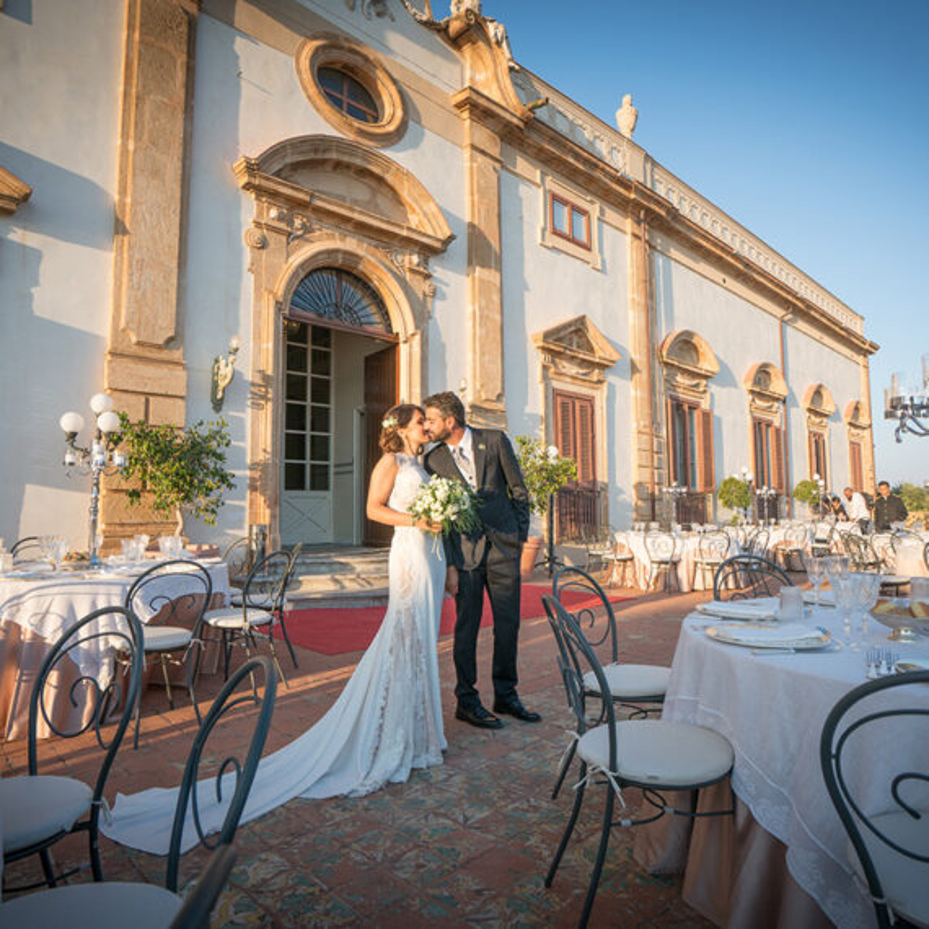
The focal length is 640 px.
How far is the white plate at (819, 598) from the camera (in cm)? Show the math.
Edges: (803, 597), (834, 598)
Real span ≈ 11.7 cm
Span in pixels = √((834 - 803)² + (598 - 597)²) = 31 px
Depth = focal length × real span / span in pixels = 640 × 11.7 / 31 = 241.5 cm
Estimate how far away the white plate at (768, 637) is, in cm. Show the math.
Edges: (707, 636), (830, 636)
Real span ≈ 34.5 cm
Span in pixels = 830 - 707 = 123 px
Depth = focal length × real span / span in pixels = 640 × 34.5 / 123 = 179.5 cm
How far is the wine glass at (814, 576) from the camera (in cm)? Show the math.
Edges: (808, 554), (818, 604)
Real span ≈ 17.4 cm
Span in pixels = √((818 - 808)² + (604 - 554)²) = 51 px
Depth = focal length × real span / span in pixels = 640 × 17.4 / 51 = 218.4 cm
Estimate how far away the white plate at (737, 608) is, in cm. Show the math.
Edges: (695, 611), (779, 608)
Real span ≈ 28.7 cm
Span in pixels = √((779 - 695)² + (611 - 608)²) = 84 px
Depth = focal length × real span / span in pixels = 640 × 28.7 / 84 = 218.7 cm
